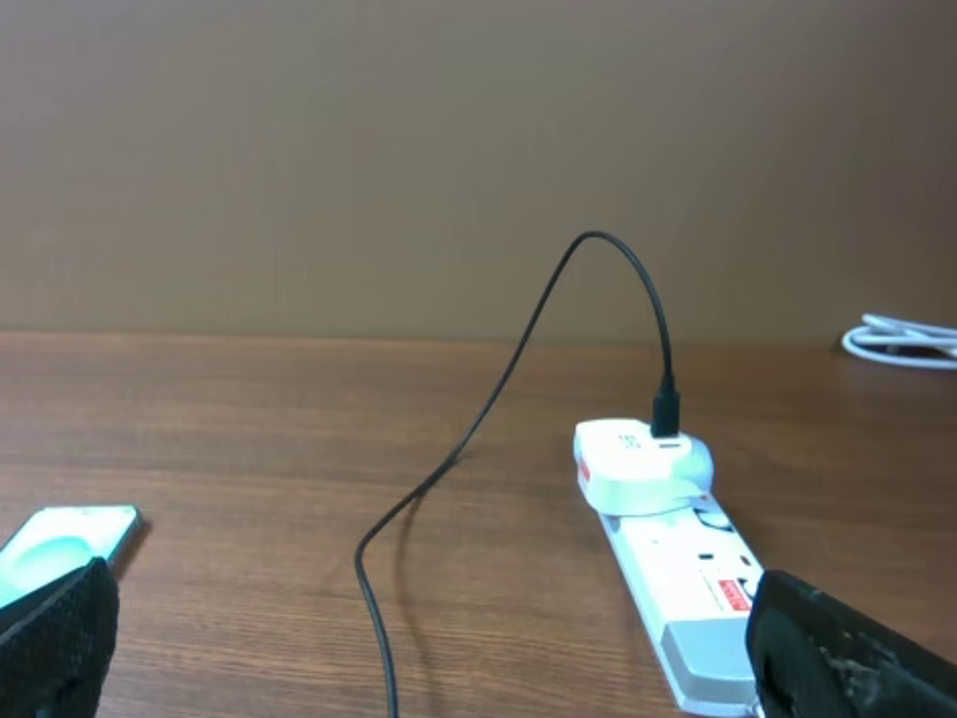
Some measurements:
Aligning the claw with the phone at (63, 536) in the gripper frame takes 21.6 cm left and 17.9 cm down.
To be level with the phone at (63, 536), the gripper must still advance 22.8 cm.
